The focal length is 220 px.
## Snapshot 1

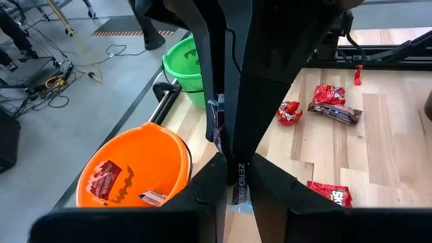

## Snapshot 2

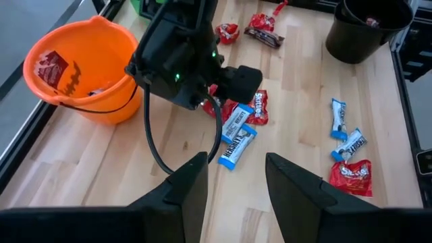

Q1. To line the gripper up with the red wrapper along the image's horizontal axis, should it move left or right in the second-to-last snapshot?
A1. right

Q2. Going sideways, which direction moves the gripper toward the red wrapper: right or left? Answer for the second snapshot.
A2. right

